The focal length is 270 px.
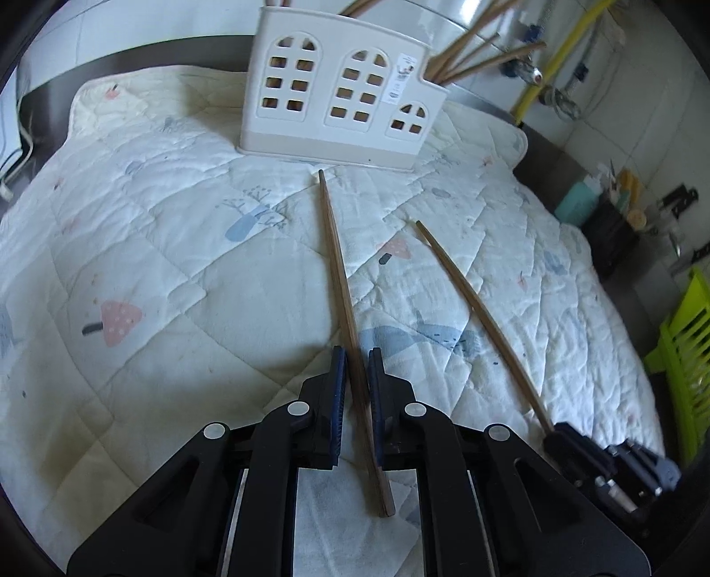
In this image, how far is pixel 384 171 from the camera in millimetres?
262

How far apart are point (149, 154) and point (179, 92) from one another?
137mm

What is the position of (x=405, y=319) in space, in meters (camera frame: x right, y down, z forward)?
(0.027, 0.018, 0.151)

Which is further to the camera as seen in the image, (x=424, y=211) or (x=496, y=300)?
(x=424, y=211)

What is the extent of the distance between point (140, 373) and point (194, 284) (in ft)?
0.180

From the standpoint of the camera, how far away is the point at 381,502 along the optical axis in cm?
8.8

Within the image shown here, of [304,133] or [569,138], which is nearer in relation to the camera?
[304,133]

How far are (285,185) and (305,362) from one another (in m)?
0.143

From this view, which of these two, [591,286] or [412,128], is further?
[591,286]

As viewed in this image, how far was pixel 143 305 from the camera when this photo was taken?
0.107 metres

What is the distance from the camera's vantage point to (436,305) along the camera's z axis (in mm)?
165

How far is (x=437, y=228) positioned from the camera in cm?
22.2

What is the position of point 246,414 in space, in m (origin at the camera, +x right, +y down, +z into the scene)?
(-0.045, 0.052, 0.097)

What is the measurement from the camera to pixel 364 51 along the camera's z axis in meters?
0.162

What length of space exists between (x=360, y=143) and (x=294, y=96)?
7.9cm

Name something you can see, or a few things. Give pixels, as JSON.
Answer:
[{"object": "green rack", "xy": [684, 355]}]

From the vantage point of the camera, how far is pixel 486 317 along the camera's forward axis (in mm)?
167

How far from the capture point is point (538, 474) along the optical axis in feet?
0.149
